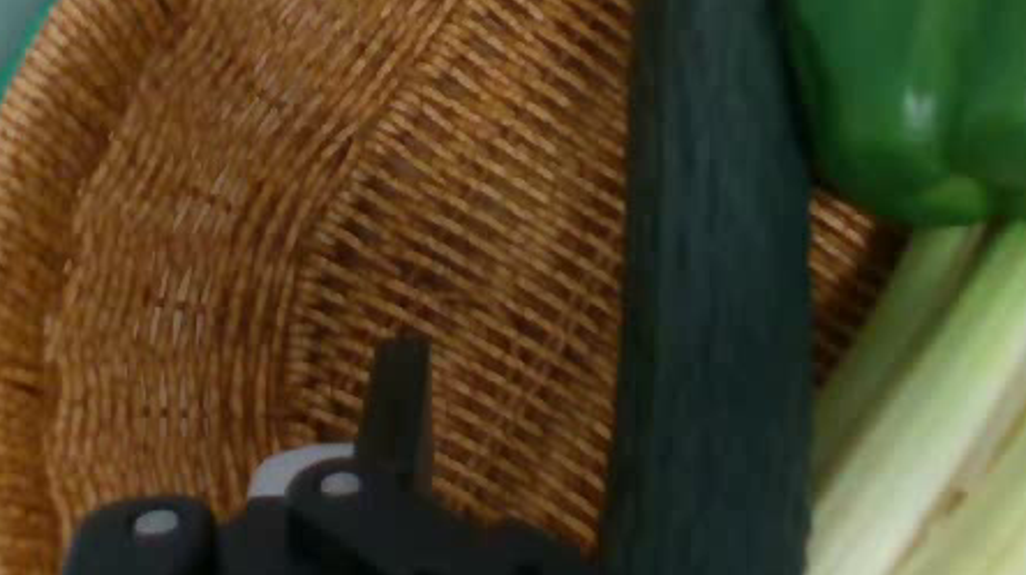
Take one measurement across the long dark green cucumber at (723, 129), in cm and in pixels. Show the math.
True size ≈ 3.1 cm
Edge pixels: (631, 126), (797, 132)
Apparent size = √((797 - 631)² + (132 - 126)²) = 166 px
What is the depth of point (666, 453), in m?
0.236
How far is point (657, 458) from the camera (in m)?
0.236
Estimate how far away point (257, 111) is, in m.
0.308
